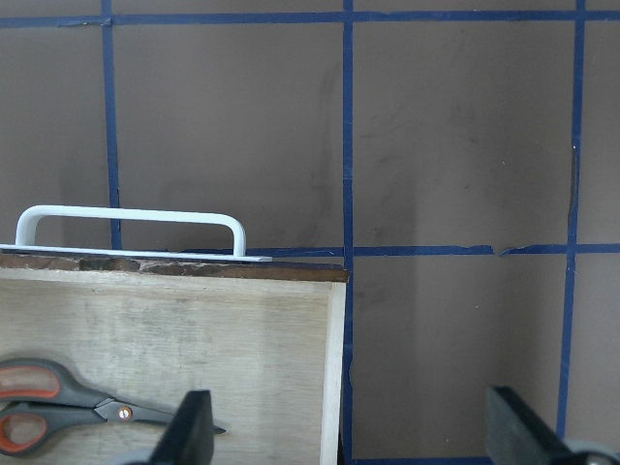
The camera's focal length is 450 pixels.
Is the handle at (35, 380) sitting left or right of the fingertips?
Left.
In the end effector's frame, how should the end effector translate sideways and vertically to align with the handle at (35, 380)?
Left by 22.6 centimeters / down by 7.2 centimeters.
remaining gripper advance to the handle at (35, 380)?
17.9 centimeters.
